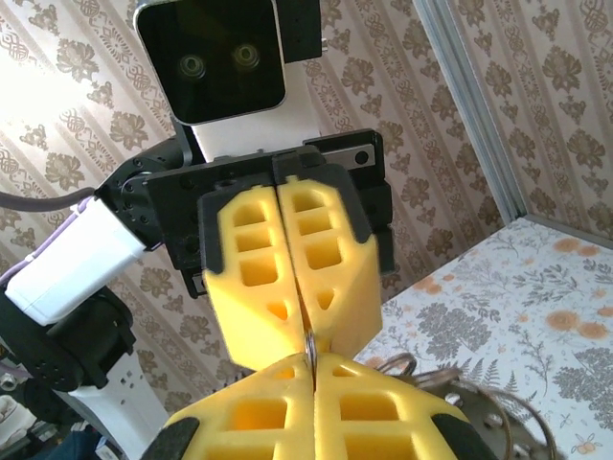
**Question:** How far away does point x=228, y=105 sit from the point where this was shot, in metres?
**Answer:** 0.135 m

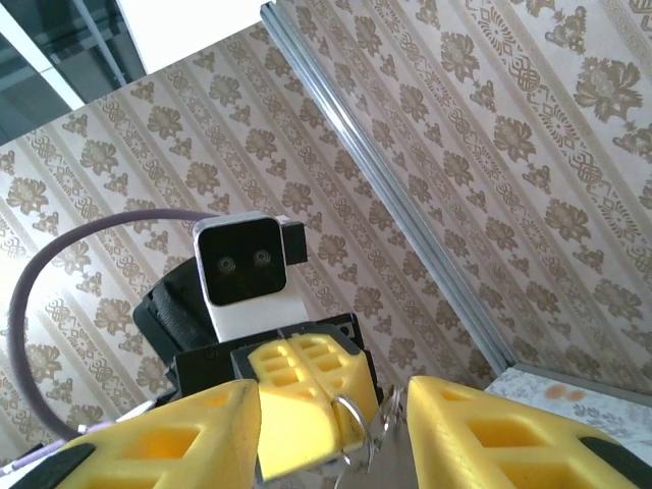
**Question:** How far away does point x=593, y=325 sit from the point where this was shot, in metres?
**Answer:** 0.623 m

